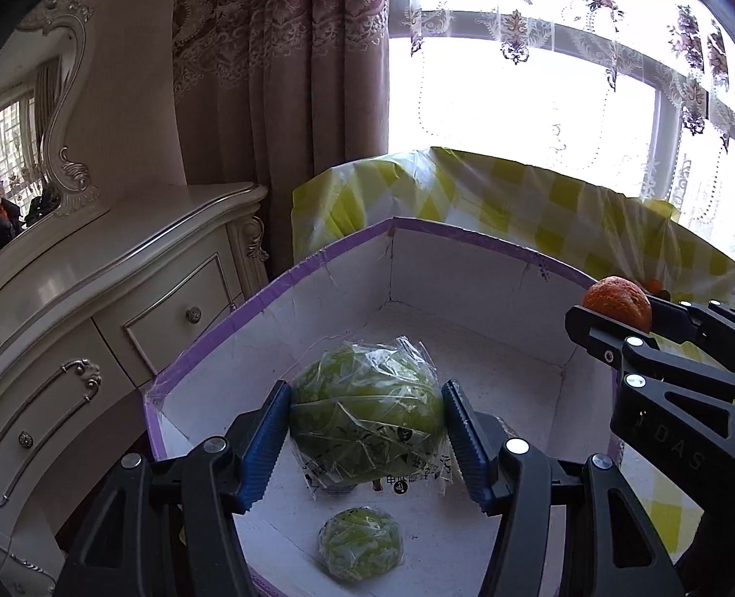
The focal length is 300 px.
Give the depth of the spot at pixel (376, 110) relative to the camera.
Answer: about 41.8 centimetres
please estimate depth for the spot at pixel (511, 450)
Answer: about 7.0 centimetres
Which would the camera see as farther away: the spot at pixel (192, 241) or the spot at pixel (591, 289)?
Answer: the spot at pixel (192, 241)
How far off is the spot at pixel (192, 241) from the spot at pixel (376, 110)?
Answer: about 35.1 centimetres
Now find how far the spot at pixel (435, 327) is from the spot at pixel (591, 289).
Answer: about 23.5 centimetres
